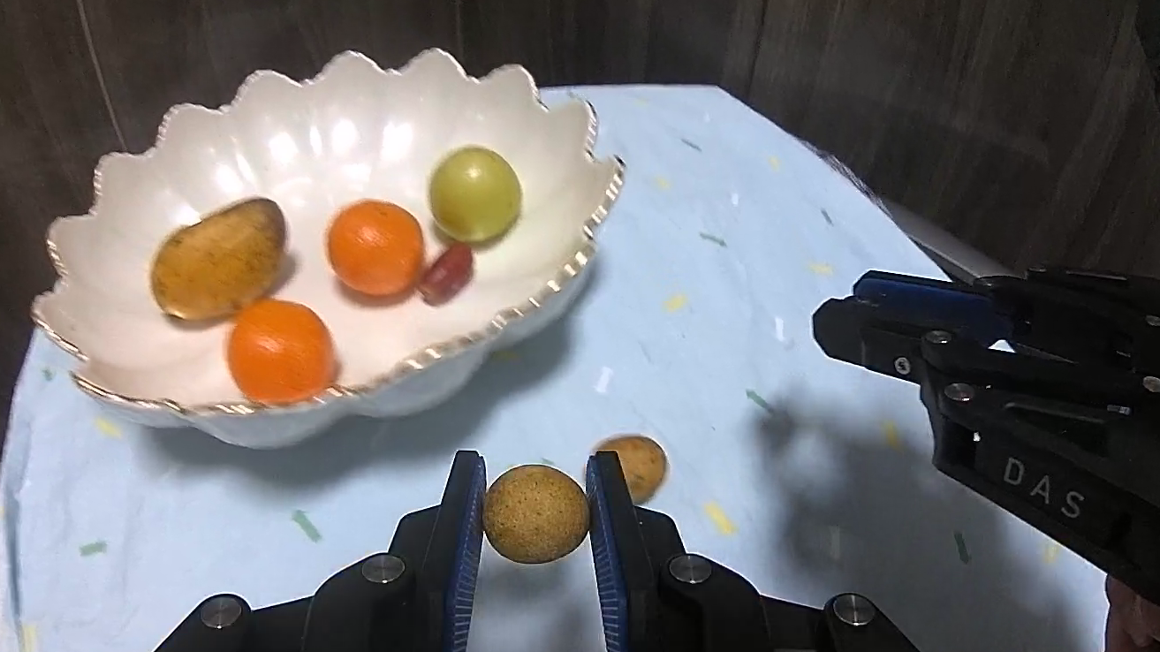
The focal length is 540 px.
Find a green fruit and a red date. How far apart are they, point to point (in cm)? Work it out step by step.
Green fruit: pixel (475, 193), depth: about 25.4 cm
Red date: pixel (451, 273), depth: about 24.6 cm
Gap across the image: about 4.1 cm
Depth gap = 25.4 - 24.6 = 0.8 cm
Total distance = sqrt(gap across the image^2 + depth gap^2) = sqrt(4.1^2 + 0.8^2) = 4.2 cm
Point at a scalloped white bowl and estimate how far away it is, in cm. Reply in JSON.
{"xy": [352, 133], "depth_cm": 32.4}
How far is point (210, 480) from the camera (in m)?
0.188
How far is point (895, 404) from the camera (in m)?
0.215
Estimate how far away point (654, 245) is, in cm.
29.3
